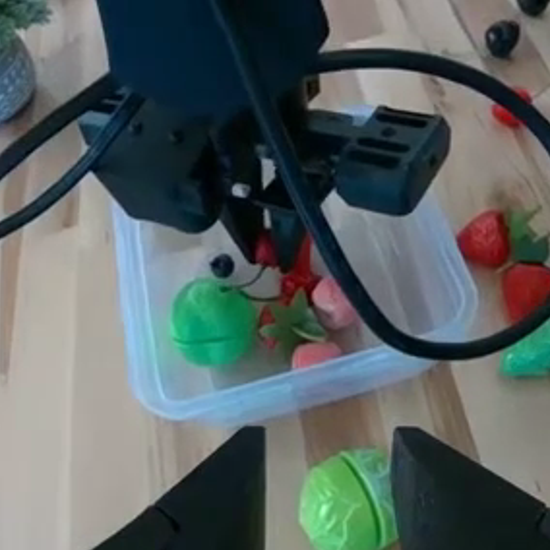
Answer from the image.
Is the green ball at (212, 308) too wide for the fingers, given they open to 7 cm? No
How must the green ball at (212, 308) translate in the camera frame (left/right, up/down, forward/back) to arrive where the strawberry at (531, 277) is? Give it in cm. 17.6 cm to the right, 1.7 cm up, 0.6 cm back
